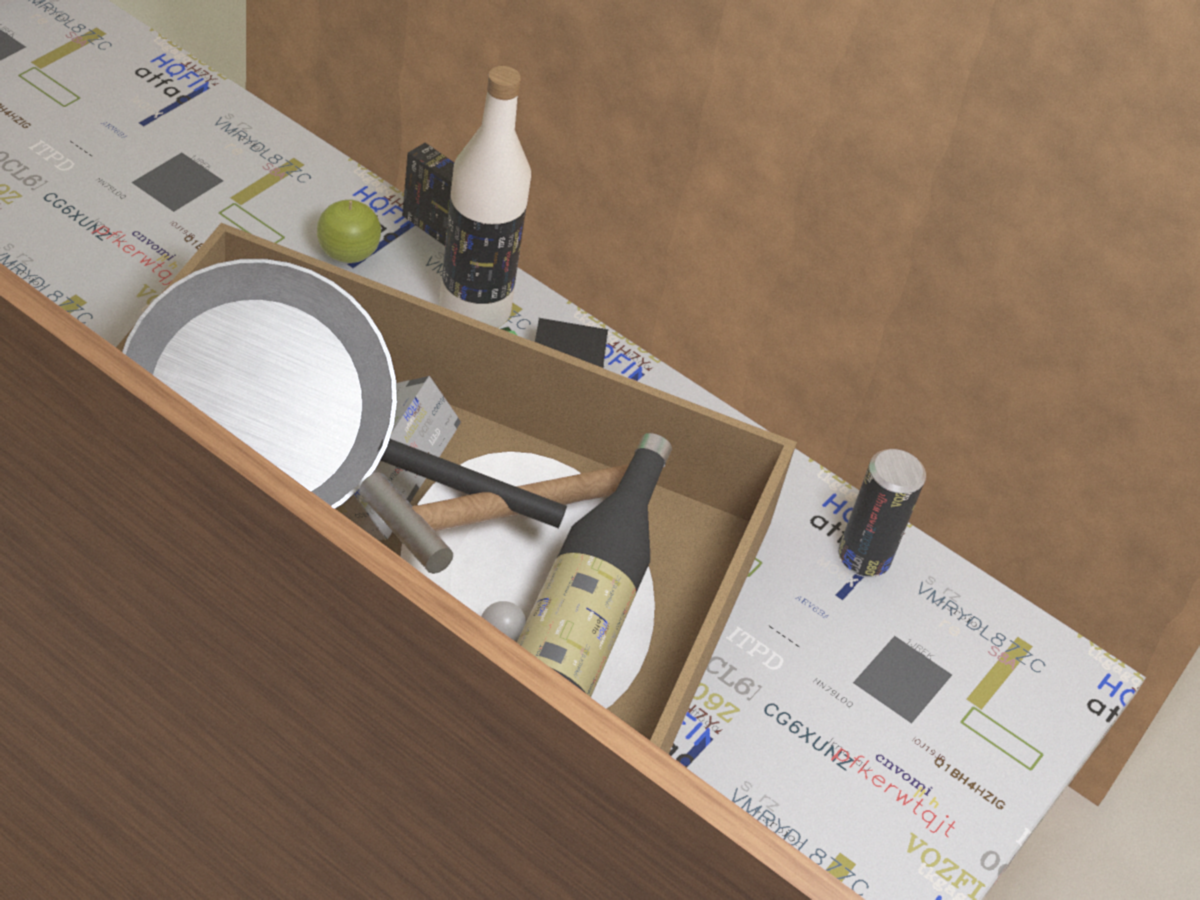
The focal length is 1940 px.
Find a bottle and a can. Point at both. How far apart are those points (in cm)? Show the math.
Bottle: pixel (487, 210), depth ~ 188.9 cm
Can: pixel (881, 512), depth ~ 179.2 cm
Difference across the image ~ 47.0 cm
Depth difference = 188.9 - 179.2 = 9.7 cm
Total distance = sqrt(difference across the image**2 + depth difference**2) = sqrt(47.0**2 + 9.7**2) = 48.0 cm
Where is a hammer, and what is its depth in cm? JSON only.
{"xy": [469, 509], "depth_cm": 166.9}
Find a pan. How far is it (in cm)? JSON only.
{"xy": [295, 378], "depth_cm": 173.2}
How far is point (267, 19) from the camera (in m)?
2.65
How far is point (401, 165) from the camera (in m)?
2.64
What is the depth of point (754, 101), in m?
2.18
